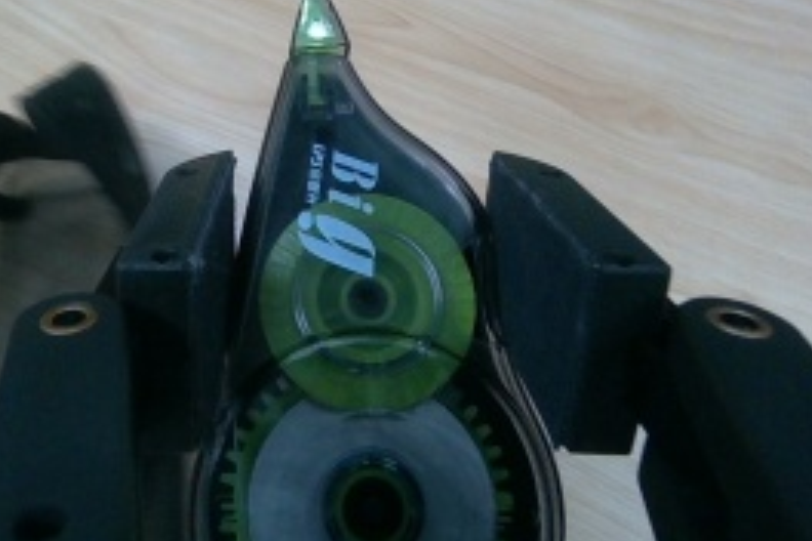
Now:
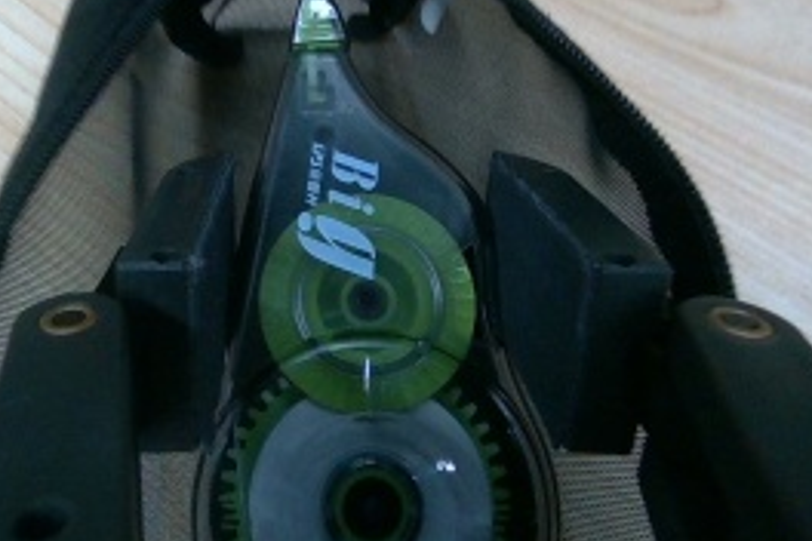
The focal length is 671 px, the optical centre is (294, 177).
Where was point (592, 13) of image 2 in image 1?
hidden
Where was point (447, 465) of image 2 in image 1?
moved
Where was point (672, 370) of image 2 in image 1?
on the gripper
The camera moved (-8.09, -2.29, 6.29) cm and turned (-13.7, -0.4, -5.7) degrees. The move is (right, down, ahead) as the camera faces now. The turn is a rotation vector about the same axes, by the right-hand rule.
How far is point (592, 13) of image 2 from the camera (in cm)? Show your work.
In image 1: hidden, so can't triangulate
Estimated depth ≈ 18.5 cm
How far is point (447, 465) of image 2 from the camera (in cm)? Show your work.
In image 1: it moved, so can't triangulate
Estimated depth ≈ 7.2 cm
